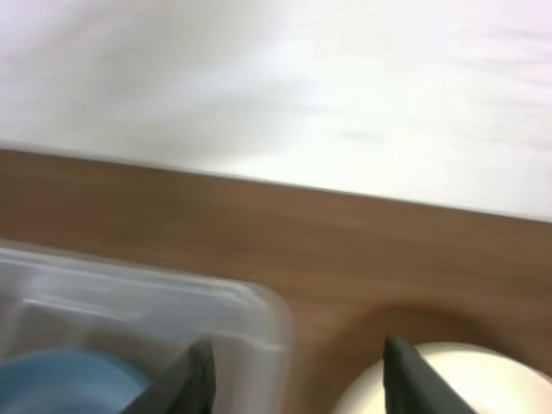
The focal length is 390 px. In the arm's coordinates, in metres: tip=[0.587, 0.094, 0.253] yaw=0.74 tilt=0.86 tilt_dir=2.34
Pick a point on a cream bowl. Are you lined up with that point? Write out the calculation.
Cream bowl: pixel (474, 386)
Where the gripper would land if it went straight down: (301, 385)
Gap right in the picture: about 0.137 m
Gap up in the picture: about -0.001 m
Picture right, in the arm's axes = (cos(yaw), sin(yaw)) = (cos(0.74), sin(0.74)) = (0.738, 0.674)
Picture up, in the arm's axes = (-sin(yaw), cos(yaw)) = (-0.674, 0.738)
Move = gap right * picture right + gap up * picture up = 0.137 * (0.738, 0.674) + (-0.001) * (-0.674, 0.738) = (0.102, 0.092) m
New position = tip + move = (0.587, 0.094) + (0.102, 0.092) = (0.689, 0.186) m
Length of the move = sqrt(0.102^2 + 0.092^2) = 0.137 m
Lined up (within 0.02 m)? 0.137 >= 0.02, so no
